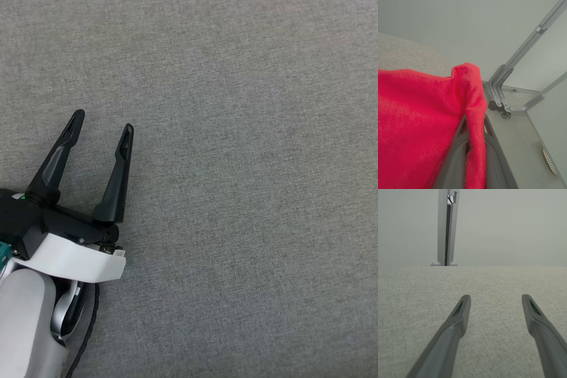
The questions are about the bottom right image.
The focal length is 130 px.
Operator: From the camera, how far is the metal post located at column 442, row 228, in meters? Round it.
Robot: I'd estimate 0.53 meters.
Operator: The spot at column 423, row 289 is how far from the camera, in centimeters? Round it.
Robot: The spot at column 423, row 289 sits about 18 centimeters away.
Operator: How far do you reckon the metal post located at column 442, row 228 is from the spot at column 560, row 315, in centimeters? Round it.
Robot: Somewhere around 51 centimeters.
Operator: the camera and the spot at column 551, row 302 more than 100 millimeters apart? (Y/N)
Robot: Y
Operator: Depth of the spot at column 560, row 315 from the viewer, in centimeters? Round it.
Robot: It's about 16 centimeters away.
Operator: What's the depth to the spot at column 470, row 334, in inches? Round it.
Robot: That's 5 inches.
